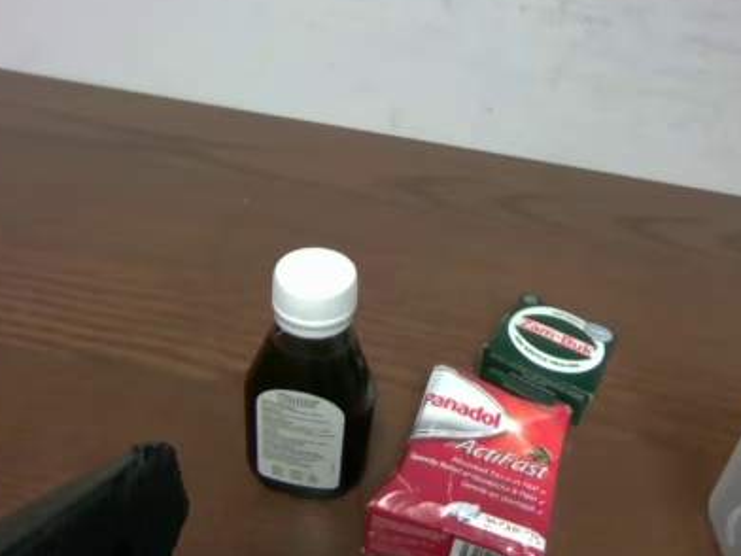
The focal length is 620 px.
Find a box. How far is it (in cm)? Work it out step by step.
Location: (545, 354)
Opposite edges: (497, 331), (600, 380)
Size in the image = √((600 - 497)² + (380 - 331)²) = 114 px
Physical size ≈ 6.0 cm
Depth = focal length · physical size / size in the image = 620 · 6.0 / 114 = 32.6 cm
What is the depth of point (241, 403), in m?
0.304
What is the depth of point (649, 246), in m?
0.509
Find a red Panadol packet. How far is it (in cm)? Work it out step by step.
Location: (462, 507)
Opposite edges: (405, 459), (552, 501)
Size in the image = √((552 - 405)² + (501 - 459)²) = 153 px
Physical size ≈ 6.1 cm
Depth = focal length · physical size / size in the image = 620 · 6.1 / 153 = 24.7 cm
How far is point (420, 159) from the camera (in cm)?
57.7
